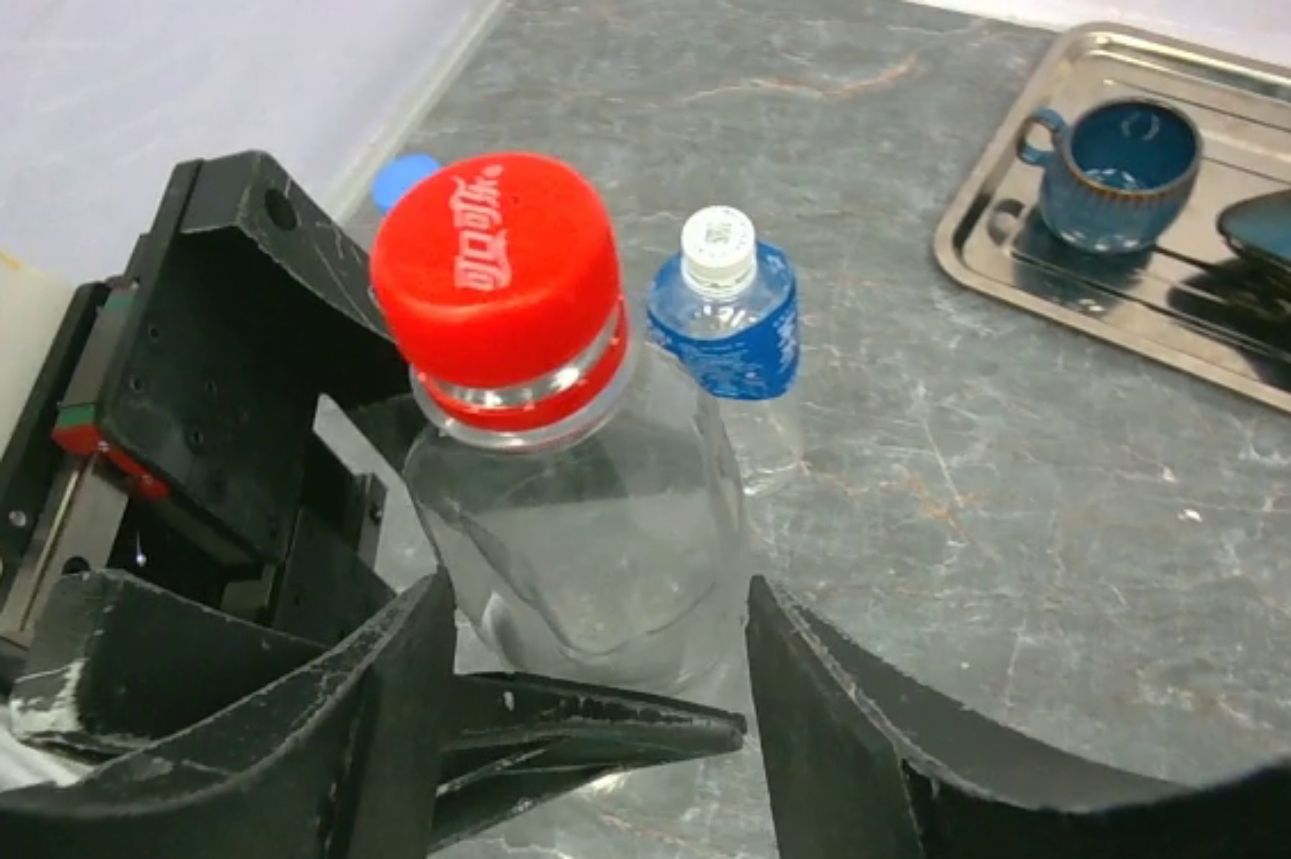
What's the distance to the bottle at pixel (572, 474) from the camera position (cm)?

13.0 centimetres

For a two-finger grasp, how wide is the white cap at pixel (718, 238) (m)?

0.030 metres

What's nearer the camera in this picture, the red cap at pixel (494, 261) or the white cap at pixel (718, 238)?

The red cap

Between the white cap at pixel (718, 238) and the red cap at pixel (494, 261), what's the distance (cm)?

27.7 centimetres

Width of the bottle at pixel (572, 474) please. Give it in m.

0.048 metres

